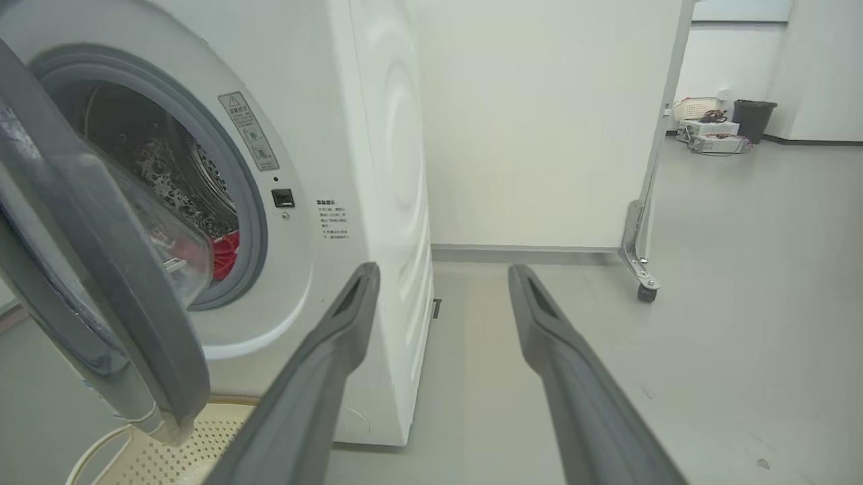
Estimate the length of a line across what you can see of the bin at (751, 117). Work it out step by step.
Physical size ≈ 26.5 cm
Opposite edges: (733, 109), (767, 124)
Apparent size = √((767 - 733)² + (124 - 109)²) = 37 px
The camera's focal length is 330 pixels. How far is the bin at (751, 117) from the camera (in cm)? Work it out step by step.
Depth = focal length · physical size / apparent size = 330 · 26.5 / 37 = 236.4 cm
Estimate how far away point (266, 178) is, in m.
0.347
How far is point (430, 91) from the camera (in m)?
0.837
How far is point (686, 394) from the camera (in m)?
0.618
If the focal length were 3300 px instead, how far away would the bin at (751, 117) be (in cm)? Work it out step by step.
Depth = focal length · physical size / apparent size = 3300 · 26.5 / 37 = 2363.5 cm
